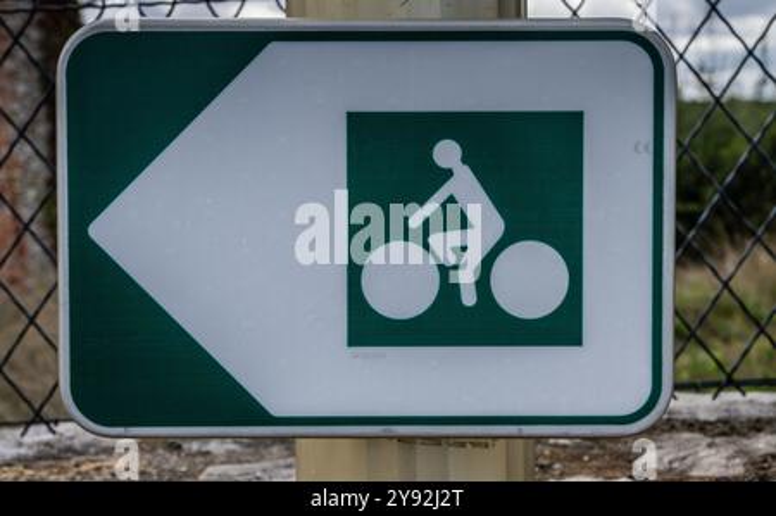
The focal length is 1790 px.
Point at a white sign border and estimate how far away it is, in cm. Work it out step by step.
Position in the image: (399, 30)
Opposite edges: (57, 221), (673, 232)
Size in pixels = sqrt((673 - 57)**2 + (232 - 221)**2) = 616 px
Physical size ~ 30.0 cm
Depth = focal length * physical size / size in pixels = 1790 * 30.0 / 616 = 87.2 cm
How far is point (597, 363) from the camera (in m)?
0.88
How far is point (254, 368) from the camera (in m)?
0.88
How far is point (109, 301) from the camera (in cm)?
88.3
